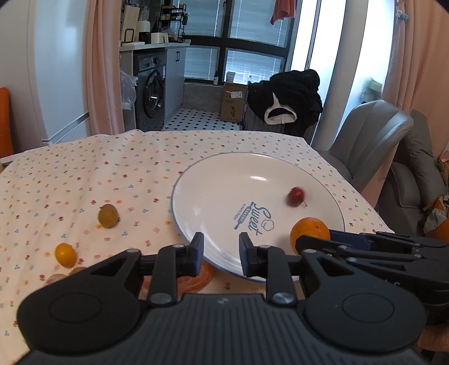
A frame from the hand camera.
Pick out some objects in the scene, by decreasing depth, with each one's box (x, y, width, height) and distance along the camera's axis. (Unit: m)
1. cardboard box: [221, 83, 26, 40]; 2.208 m
2. black washing machine: [134, 51, 32, 81]; 1.410 m
3. black jacket: [248, 69, 74, 68]; 0.986 m
4. pink curtain: [86, 0, 38, 135]; 0.882 m
5. gray chair: [317, 100, 96, 92]; 0.828 m
6. white plate: [172, 153, 173, 124]; 0.273 m
7. red fruit: [287, 187, 18, 20]; 0.270 m
8. green brown fruit: [98, 204, 21, 24]; 0.211 m

